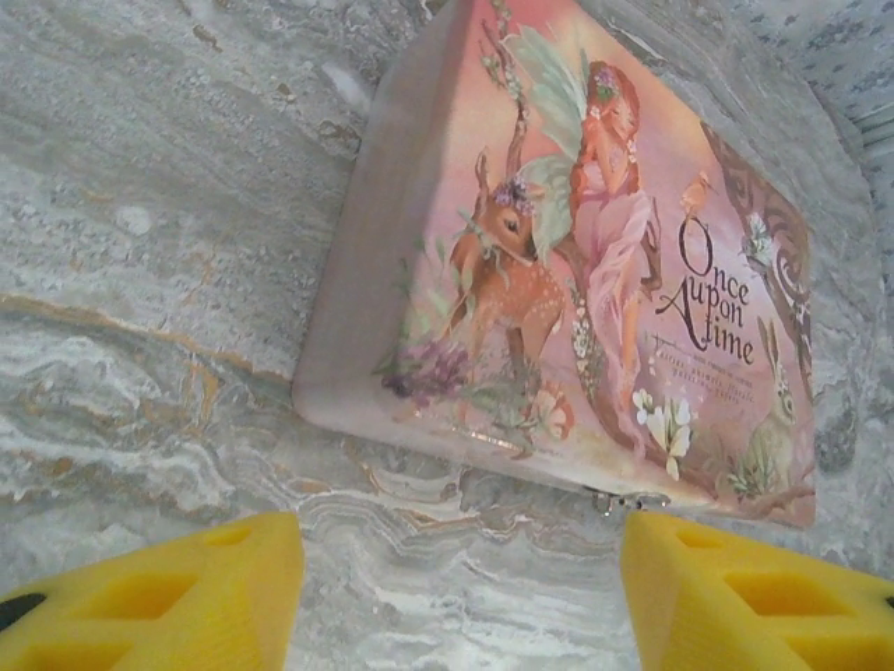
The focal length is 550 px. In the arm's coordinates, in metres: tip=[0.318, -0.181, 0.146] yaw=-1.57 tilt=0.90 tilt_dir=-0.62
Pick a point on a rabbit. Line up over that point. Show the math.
Rabbit: pixel (771, 439)
Spot straight below the gripper: (244, 505)
Gap right in the image ~ 0.211 m
Gap up in the image ~ 0.027 m
Image right, in the arm's axes = (cos(yaw), sin(yaw)) = (cos(-1.57), sin(-1.57)) = (0.001, -1.000)
Image up, in the arm's axes = (-sin(yaw), cos(yaw)) = (1.000, 0.001)
Move = gap right * image right + gap up * image up = 0.211 * (0.001, -1.000) + 0.027 * (1.000, 0.001) = (0.027, -0.211) m
Goal = tip + move = (0.318, -0.181) + (0.027, -0.211) = (0.345, -0.392) m
Length of the move = sqrt(0.027**2 + (-0.211)**2) = 0.213 m
Lined up before the move (within 0.02 m)? 0.213 >= 0.02, so no
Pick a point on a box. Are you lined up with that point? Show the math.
Box: pixel (563, 301)
Spot straight below the gripper: (244, 505)
Gap right in the image ~ 0.073 m
Gap up in the image ~ 0.068 m
Image right, in the arm's axes = (cos(yaw), sin(yaw)) = (cos(-1.57), sin(-1.57)) = (0.001, -1.000)
Image up, in the arm's axes = (-sin(yaw), cos(yaw)) = (1.000, 0.001)
Move = gap right * image right + gap up * image up = 0.073 * (0.001, -1.000) + 0.068 * (1.000, 0.001) = (0.068, -0.073) m
Goal = tip + move = (0.318, -0.181) + (0.068, -0.073) = (0.386, -0.254) m
Length of the move = sqrt(0.068**2 + (-0.073)**2) = 0.100 m
Lined up (within 0.02 m)? 0.100 >= 0.02, so no
